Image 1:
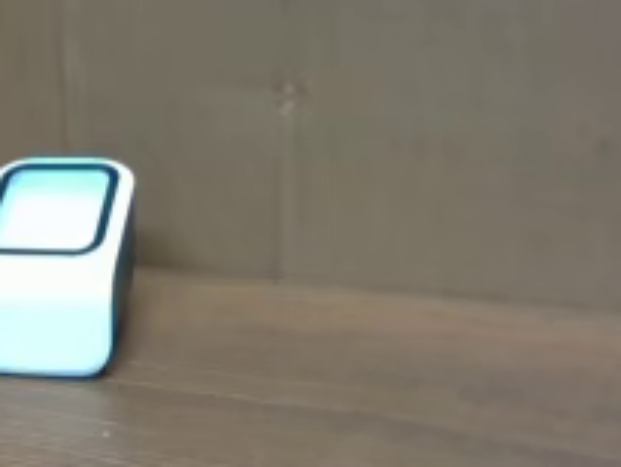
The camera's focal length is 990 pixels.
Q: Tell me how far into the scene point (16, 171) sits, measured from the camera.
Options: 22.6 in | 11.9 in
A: 22.6 in
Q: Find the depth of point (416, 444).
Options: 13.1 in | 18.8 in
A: 18.8 in
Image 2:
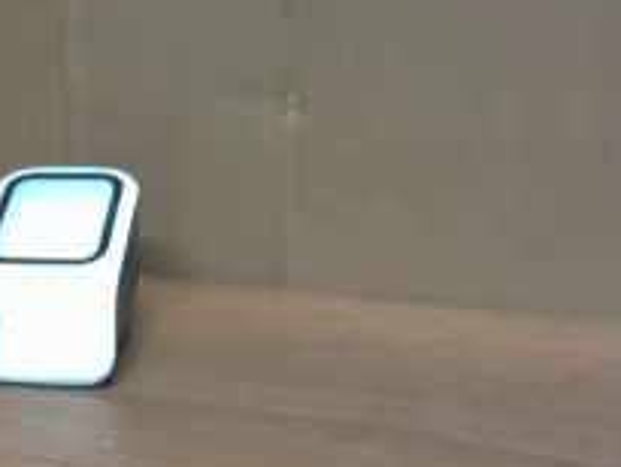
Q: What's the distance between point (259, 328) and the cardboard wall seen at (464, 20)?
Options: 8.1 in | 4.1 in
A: 8.1 in
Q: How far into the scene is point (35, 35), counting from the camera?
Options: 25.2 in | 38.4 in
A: 25.2 in
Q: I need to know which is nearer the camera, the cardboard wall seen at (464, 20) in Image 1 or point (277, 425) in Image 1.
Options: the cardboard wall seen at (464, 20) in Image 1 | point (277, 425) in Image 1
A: point (277, 425) in Image 1
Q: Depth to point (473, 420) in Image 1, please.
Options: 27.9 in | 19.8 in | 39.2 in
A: 19.8 in
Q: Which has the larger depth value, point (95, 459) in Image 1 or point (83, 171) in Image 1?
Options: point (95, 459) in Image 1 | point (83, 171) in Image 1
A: point (83, 171) in Image 1
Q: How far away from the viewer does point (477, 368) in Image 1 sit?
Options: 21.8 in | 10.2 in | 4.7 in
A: 21.8 in
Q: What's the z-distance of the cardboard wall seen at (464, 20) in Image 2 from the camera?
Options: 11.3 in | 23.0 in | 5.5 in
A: 23.0 in
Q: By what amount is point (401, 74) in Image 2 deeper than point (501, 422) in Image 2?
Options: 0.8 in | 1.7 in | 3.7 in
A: 3.7 in
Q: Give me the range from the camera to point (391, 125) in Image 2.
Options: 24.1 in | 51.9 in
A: 24.1 in
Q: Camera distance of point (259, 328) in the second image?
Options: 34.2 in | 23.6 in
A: 23.6 in
